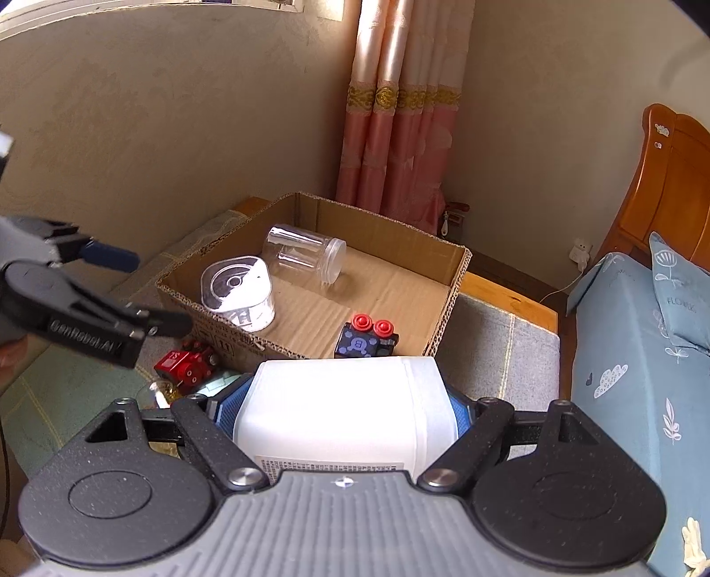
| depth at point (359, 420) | 9.7 cm |
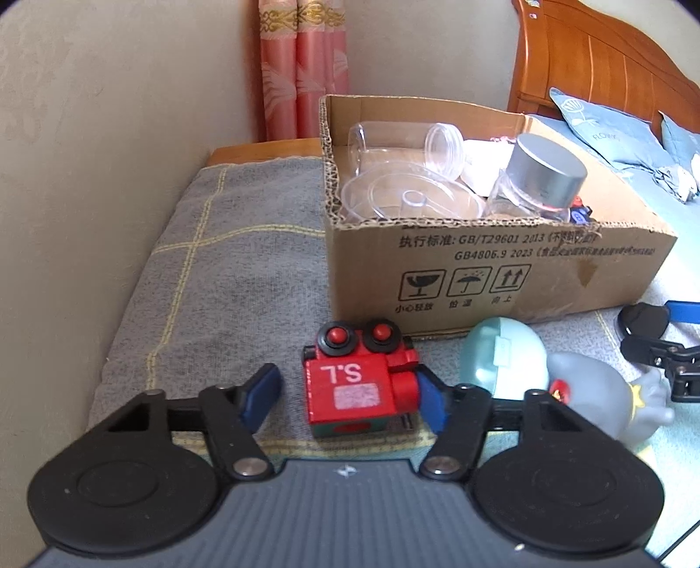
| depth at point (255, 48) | 52.5 cm |
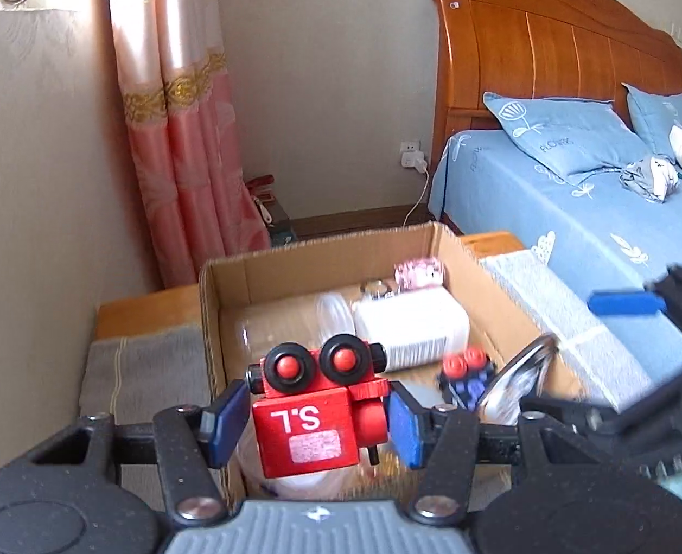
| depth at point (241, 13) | 101.2 cm |
